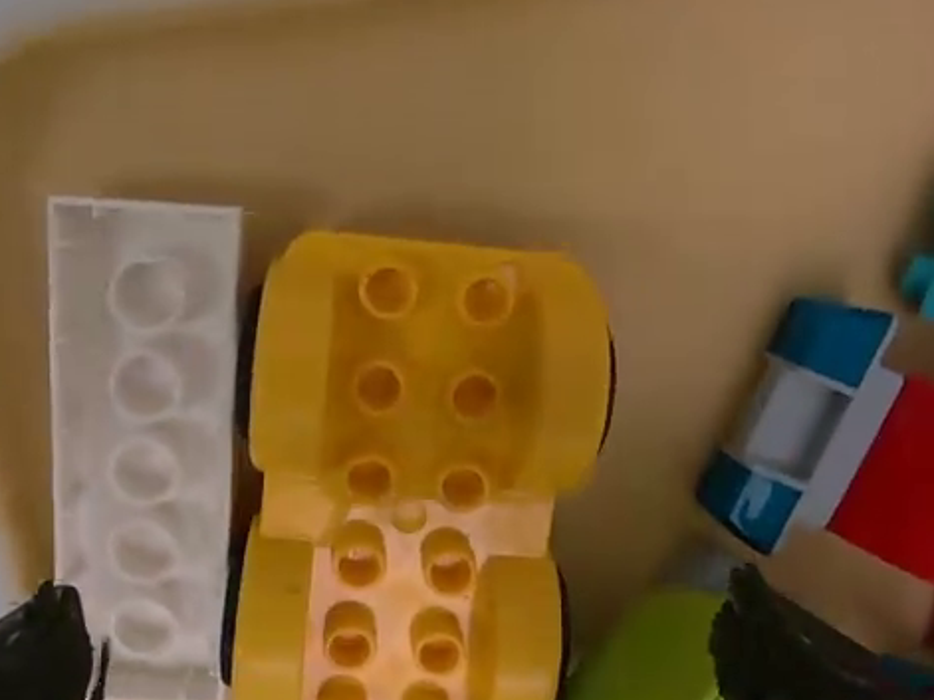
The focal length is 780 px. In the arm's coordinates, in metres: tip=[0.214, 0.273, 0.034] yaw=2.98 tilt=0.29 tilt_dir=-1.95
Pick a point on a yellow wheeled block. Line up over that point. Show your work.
Yellow wheeled block: pixel (433, 351)
Where the gripper would land: (377, 511)
Offset right in the image ~ 0.010 m
Offset up in the image ~ 0.027 m
Image right, in the arm's axes = (cos(yaw), sin(yaw)) = (cos(2.98), sin(2.98)) = (-0.987, 0.161)
Image up, in the arm's axes = (-sin(yaw), cos(yaw)) = (-0.161, -0.987)
Move = offset right * image right + offset up * image up = 0.010 * (-0.987, 0.161) + 0.027 * (-0.161, -0.987) = (-0.014, -0.025) m
New position = tip + move = (0.214, 0.273) + (-0.014, -0.025) = (0.200, 0.248) m
Length of the move = sqrt((-0.014)**2 + (-0.025)**2) = 0.029 m
Lined up before the move (within 0.02 m)? 0.029 >= 0.02, so no
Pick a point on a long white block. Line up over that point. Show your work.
Long white block: pixel (147, 441)
Where the gripper would land: (377, 511)
Offset right in the image ~ -0.040 m
Offset up in the image ~ 0.010 m
Image right, in the arm's axes = (cos(yaw), sin(yaw)) = (cos(2.98), sin(2.98)) = (-0.987, 0.161)
Image up, in the arm's axes = (-sin(yaw), cos(yaw)) = (-0.161, -0.987)
Move = offset right * image right + offset up * image up = -0.040 * (-0.987, 0.161) + 0.010 * (-0.161, -0.987) = (0.038, -0.016) m
New position = tip + move = (0.214, 0.273) + (0.038, -0.016) = (0.252, 0.257) m
Length of the move = sqrt(0.038**2 + (-0.016)**2) = 0.041 m
Lined up before the move (within 0.02 m)? 0.041 >= 0.02, so no
